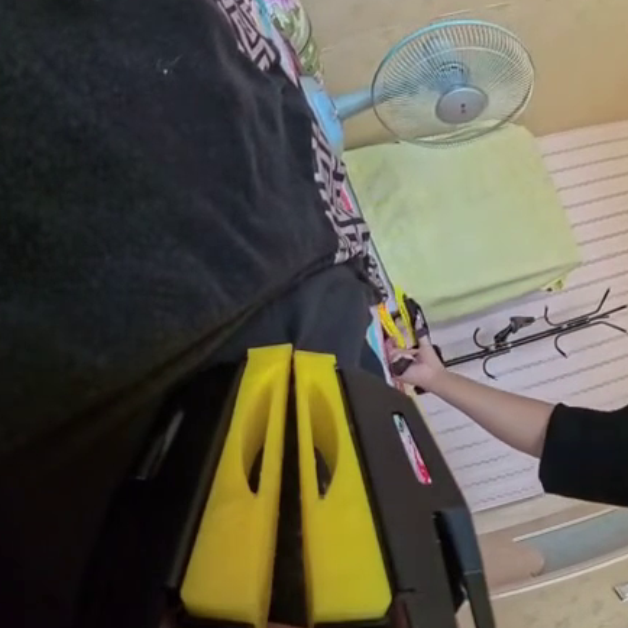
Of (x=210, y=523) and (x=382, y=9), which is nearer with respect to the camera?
(x=210, y=523)

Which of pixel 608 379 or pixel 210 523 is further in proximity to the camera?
pixel 608 379

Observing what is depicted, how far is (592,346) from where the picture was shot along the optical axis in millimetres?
2265

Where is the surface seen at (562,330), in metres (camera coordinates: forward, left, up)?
(2.106, -1.424, -0.063)

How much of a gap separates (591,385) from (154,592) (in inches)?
112.97

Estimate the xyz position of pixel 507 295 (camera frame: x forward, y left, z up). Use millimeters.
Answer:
(2116, -1060, 117)

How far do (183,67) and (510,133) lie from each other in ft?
8.410

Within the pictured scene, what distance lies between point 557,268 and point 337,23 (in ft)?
5.488

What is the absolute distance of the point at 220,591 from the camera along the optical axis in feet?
0.187

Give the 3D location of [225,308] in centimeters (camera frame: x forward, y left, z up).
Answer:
(12.2, 2.7, 0.2)

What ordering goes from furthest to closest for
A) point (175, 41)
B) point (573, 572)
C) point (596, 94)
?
point (596, 94) > point (573, 572) > point (175, 41)

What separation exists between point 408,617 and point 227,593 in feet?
0.100

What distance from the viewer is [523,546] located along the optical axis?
2.054m

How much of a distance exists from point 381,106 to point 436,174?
109.6 centimetres

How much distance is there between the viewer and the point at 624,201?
2.332 m

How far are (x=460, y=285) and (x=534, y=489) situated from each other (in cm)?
148.6

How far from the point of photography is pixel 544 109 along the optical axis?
210.1cm

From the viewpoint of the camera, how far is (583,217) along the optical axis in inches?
92.80

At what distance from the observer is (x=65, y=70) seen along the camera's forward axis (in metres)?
0.070

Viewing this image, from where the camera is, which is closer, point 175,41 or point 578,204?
point 175,41

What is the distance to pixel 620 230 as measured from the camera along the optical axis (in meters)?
2.320

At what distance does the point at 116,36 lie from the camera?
8.9 centimetres

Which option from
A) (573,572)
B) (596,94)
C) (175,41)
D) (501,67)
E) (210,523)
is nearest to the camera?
(210,523)
